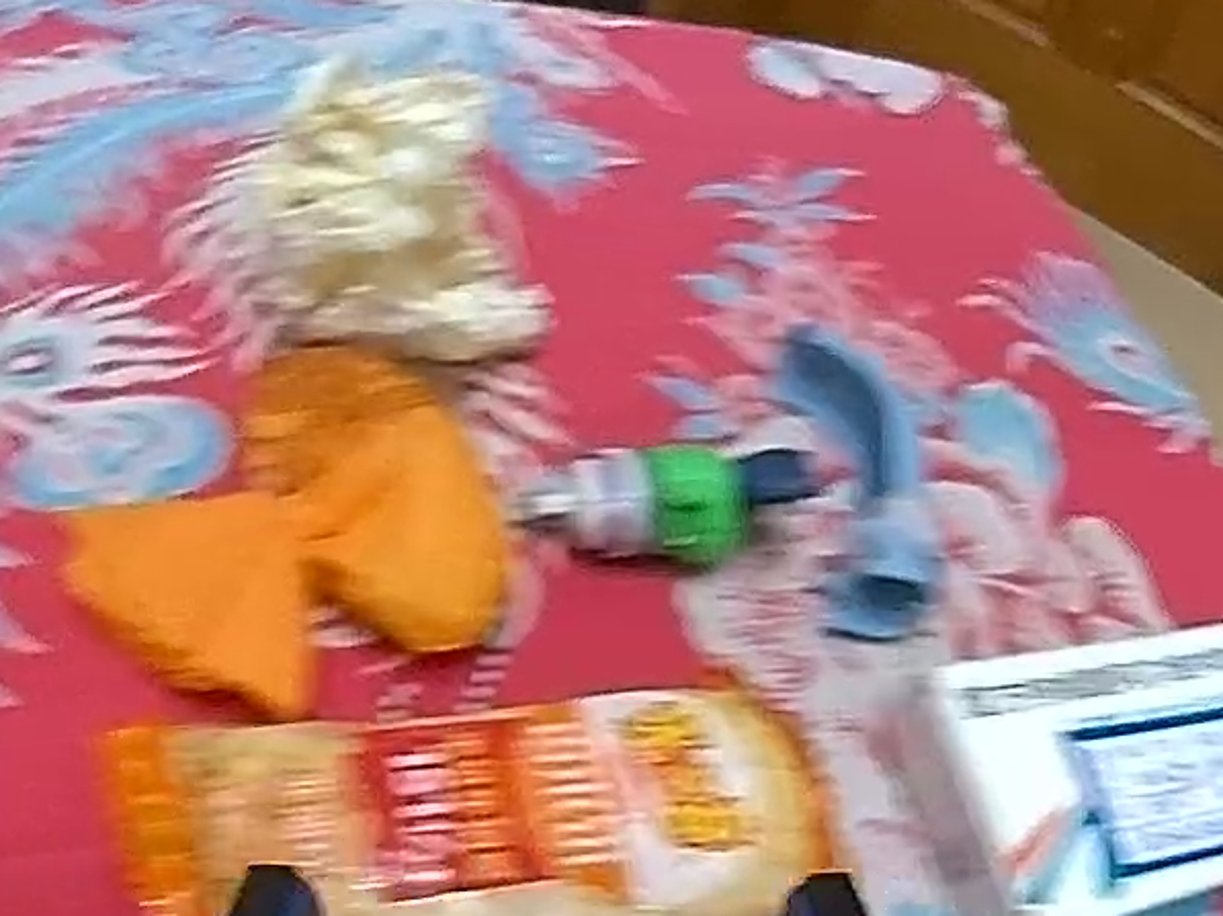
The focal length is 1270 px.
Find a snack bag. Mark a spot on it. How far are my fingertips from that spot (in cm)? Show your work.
Where the fingertips would meet: pixel (559, 905), depth ≈ 13.1 cm
Snack bag: pixel (504, 851), depth ≈ 16.3 cm
Ahead = object depth - fingertip depth = 16.3 - 13.1 = 3.2 cm
Right of the fingertips ≈ -0.7 cm
Down from the fingertips ≈ 0.1 cm
Total distance = sqrt(ahead^2 + right^2 + down^2) = sqrt(3.2^2 + (-0.7)^2 + 0.1^2) = 3.3 cm
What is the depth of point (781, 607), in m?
0.23
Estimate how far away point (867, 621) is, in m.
0.23
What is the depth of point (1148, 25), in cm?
130.0
